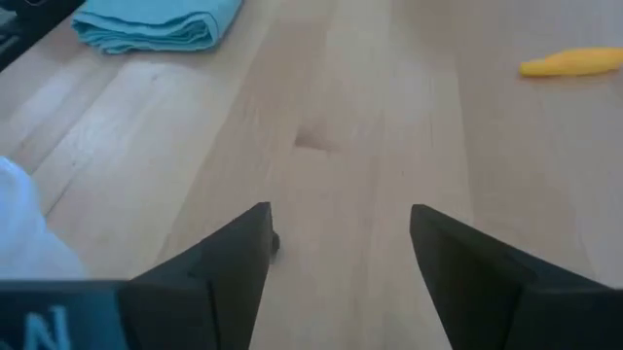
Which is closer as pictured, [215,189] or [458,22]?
[215,189]

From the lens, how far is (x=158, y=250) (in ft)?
0.491

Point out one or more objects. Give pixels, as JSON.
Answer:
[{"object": "dark band", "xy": [58, 316]}]

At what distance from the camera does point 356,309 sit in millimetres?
131

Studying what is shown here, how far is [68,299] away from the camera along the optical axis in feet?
0.119

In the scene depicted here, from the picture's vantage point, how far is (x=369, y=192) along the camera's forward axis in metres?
0.165

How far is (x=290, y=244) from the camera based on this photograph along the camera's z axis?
149mm

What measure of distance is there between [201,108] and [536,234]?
0.201m

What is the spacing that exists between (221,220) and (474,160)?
13.9 centimetres

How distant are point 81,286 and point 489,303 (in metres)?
0.071

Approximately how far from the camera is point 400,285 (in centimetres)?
13.6

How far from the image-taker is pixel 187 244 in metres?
0.151

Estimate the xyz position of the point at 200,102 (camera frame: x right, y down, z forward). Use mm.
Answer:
(-74, -49, 211)

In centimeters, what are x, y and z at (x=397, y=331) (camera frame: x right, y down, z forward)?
(3.4, 6.2, 12.6)

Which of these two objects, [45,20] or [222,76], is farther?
[45,20]

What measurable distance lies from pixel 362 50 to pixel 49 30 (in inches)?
10.58

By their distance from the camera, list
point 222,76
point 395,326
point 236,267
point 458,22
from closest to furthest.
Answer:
point 236,267 < point 395,326 < point 222,76 < point 458,22

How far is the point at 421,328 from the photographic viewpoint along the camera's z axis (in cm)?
12.6
